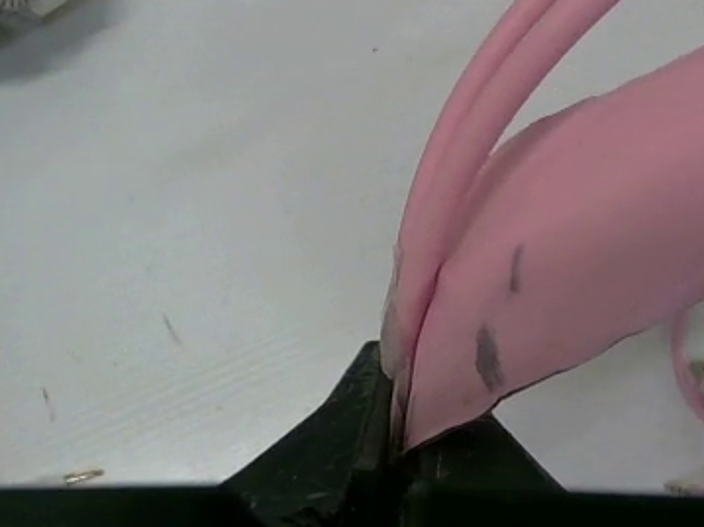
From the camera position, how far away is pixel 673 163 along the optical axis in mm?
95

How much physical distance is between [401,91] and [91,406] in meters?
0.21

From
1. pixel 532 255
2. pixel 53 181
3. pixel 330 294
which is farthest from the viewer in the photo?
pixel 53 181

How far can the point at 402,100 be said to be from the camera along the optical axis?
1.301 ft

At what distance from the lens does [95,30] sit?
0.42 m

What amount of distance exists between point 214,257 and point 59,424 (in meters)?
0.10

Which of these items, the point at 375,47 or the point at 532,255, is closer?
the point at 532,255

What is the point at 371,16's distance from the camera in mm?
410

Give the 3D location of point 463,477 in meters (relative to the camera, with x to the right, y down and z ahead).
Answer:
(0.012, 0.023, 0.082)

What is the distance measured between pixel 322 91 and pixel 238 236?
8.7cm

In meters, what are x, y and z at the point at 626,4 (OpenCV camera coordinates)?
(0.147, -0.139, 0.400)

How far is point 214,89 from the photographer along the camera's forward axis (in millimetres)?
408

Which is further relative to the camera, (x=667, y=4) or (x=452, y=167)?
(x=667, y=4)

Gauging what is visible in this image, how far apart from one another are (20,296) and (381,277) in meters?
0.17

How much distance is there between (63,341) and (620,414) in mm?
265

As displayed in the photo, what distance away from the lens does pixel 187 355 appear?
0.37 metres

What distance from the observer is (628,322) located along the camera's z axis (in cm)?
9.4

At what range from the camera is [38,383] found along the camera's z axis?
1.237 ft

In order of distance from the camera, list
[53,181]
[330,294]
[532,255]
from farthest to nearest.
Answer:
[53,181], [330,294], [532,255]

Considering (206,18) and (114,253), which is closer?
(114,253)

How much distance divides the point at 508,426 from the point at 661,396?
0.244 feet

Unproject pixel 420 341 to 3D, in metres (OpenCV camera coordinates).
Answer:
(0.010, 0.011, 0.111)

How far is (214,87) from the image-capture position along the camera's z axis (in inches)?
16.06
